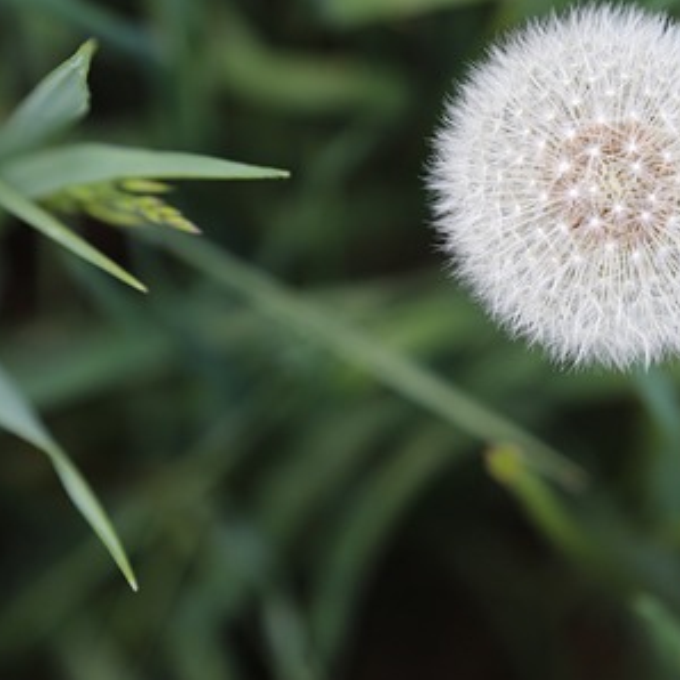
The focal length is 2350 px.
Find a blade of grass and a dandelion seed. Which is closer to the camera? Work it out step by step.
Blade of grass: pixel (368, 357), depth ≈ 33.2 cm
Dandelion seed: pixel (589, 174), depth ≈ 27.7 cm
Compare the depths: 27.7 < 33.2
Closer to the camera: dandelion seed
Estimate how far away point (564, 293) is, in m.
0.272
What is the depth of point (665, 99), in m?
0.279
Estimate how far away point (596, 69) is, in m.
0.279
